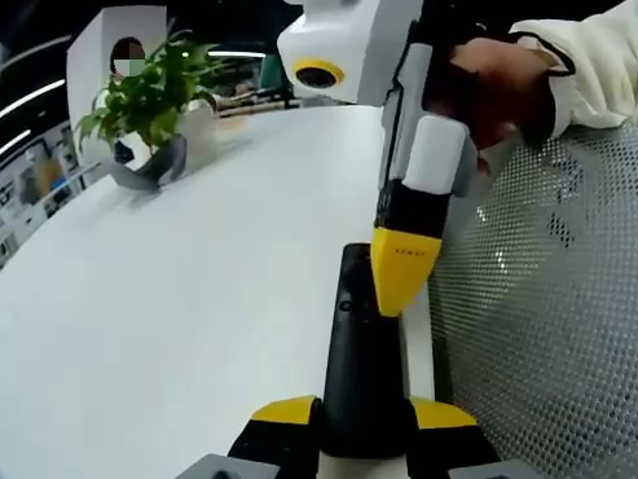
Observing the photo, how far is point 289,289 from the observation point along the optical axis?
193 millimetres

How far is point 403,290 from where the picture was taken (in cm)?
12.3

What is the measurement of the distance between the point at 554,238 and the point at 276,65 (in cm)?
176.3

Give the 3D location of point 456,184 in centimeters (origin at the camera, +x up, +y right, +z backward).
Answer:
(2.6, 6.1, -11.1)

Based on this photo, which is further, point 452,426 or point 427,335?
point 427,335

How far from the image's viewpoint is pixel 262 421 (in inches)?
3.09

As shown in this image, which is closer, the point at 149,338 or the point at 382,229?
the point at 382,229

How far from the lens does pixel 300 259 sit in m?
0.221

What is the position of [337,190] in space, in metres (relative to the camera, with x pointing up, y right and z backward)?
(0.058, 0.021, -0.327)

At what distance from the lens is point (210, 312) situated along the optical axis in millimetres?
181

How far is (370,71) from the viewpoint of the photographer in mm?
122

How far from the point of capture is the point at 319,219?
0.271 m

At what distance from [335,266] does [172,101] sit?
0.494m

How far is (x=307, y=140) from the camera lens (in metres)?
0.576

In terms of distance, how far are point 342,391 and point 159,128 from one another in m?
0.572

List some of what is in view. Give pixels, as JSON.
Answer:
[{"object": "potted plant", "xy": [145, 96]}, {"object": "mesh chair", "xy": [597, 317]}]

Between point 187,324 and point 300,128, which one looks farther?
point 300,128

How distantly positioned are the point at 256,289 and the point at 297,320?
45 millimetres
